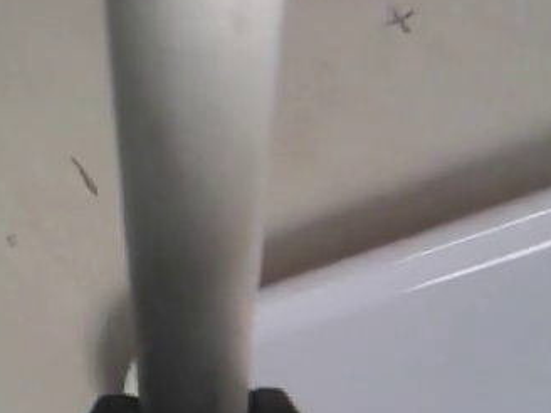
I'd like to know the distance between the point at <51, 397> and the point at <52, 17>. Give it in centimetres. Roughly 12.2 cm.
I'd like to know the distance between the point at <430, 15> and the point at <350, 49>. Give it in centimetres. Roughly 2.5 cm.
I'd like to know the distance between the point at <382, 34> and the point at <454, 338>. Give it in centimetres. Roughly 9.5 cm.
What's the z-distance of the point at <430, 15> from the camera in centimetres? Looks like 25.2 cm.
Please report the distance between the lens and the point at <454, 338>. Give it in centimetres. Looks like 26.2 cm.
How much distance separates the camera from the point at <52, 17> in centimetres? Close to 24.8 cm.
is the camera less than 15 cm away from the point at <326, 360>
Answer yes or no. no
